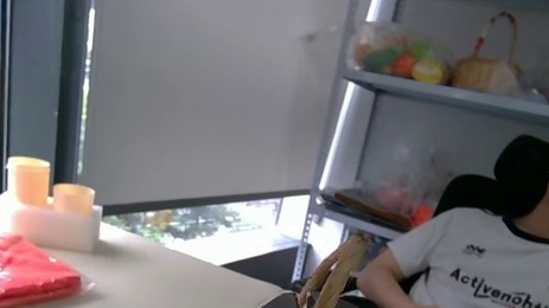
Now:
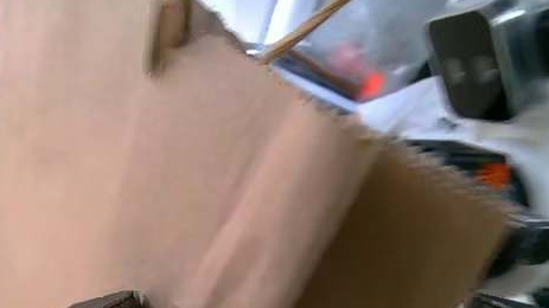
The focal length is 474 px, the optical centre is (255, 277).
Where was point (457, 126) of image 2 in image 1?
out of view
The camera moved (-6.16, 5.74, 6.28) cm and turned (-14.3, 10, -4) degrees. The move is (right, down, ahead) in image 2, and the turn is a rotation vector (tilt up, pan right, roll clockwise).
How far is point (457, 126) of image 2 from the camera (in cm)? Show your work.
Match in image 1: out of view, so can't triangulate
Depth by eye ≈ 19.8 cm
